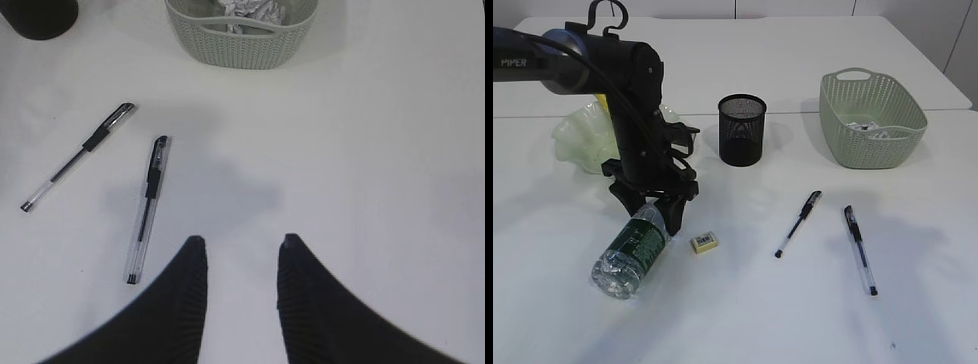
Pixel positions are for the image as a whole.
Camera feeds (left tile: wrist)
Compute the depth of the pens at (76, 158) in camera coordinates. Maybe 15.1 in.
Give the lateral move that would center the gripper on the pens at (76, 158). 6.4 in to the left, approximately.
